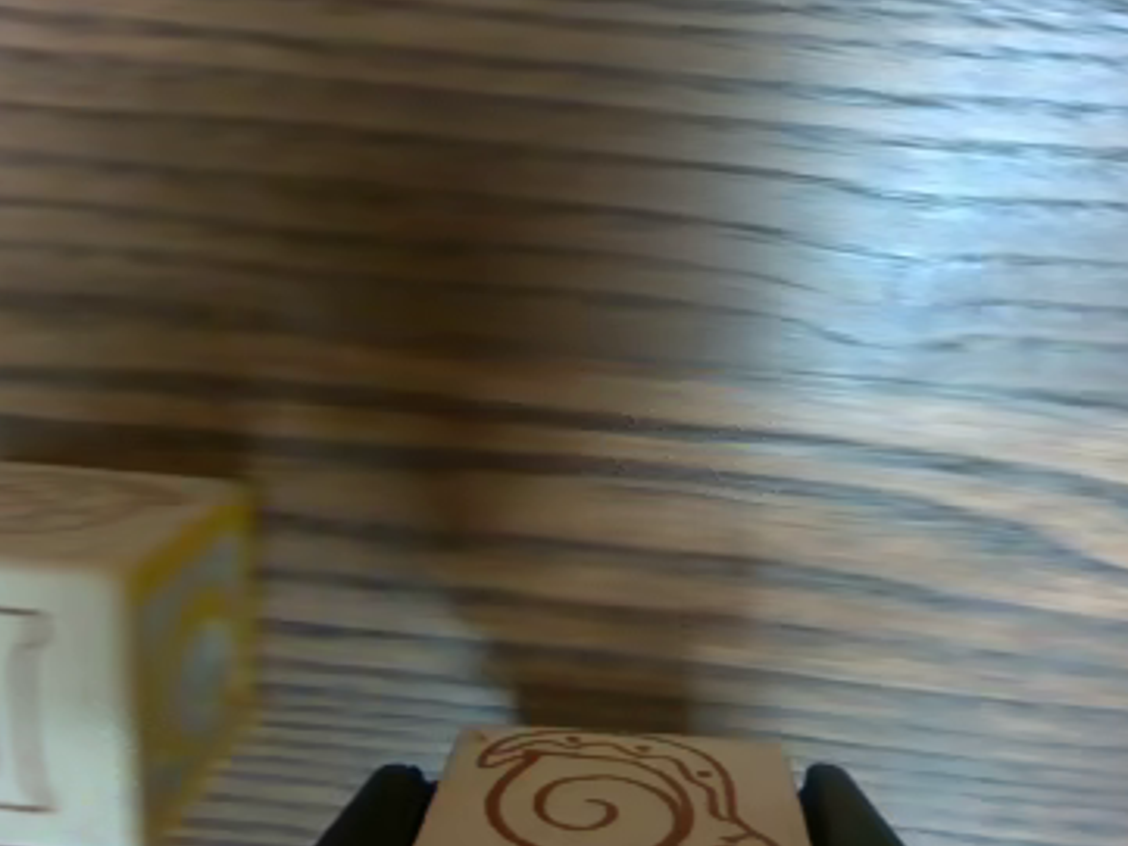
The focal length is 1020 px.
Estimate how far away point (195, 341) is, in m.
0.11
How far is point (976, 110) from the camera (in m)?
0.10
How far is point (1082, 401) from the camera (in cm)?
10.5
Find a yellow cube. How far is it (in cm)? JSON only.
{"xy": [23, 610], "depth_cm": 8.7}
